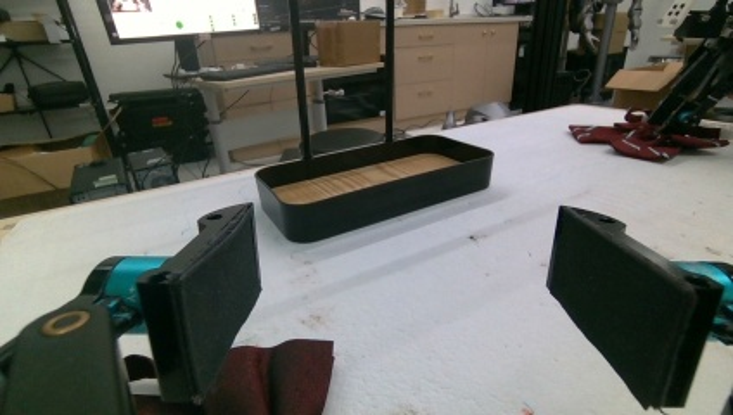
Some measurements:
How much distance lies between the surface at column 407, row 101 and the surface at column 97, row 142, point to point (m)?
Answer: 2.06
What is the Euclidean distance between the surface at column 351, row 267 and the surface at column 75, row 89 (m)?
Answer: 2.76
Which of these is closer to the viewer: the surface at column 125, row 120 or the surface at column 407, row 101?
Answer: surface at column 125, row 120
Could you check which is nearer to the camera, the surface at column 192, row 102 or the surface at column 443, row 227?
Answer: surface at column 443, row 227
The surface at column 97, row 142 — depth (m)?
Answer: 2.06
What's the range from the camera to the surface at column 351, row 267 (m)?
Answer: 0.24
